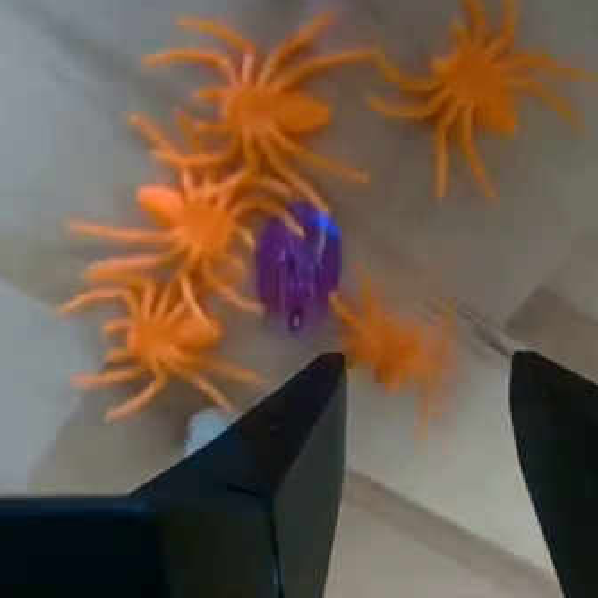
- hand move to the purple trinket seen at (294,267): 1 in left; 1 in up; 0 in forward
